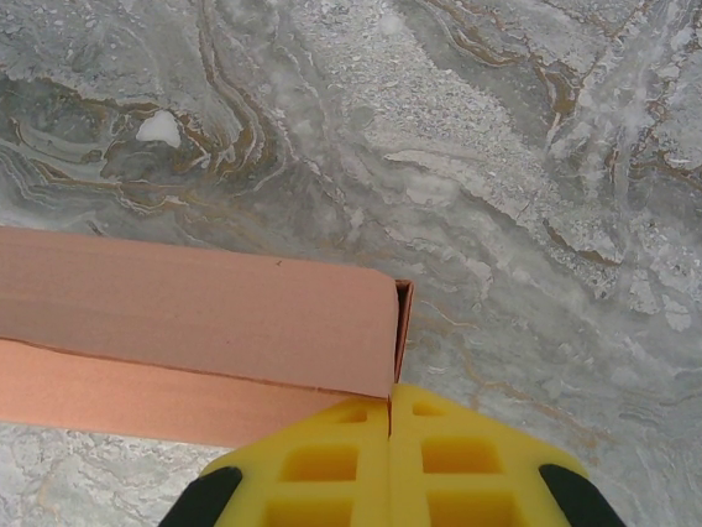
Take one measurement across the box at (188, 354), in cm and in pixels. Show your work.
True size ≈ 4.6 cm
Opposite edges: (179, 441), (200, 249)
Size in pixels = sqrt((200 - 179)^2 + (441 - 249)^2) = 193 px
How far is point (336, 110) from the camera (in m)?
0.238
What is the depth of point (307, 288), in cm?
10.7
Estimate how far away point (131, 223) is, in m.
0.220
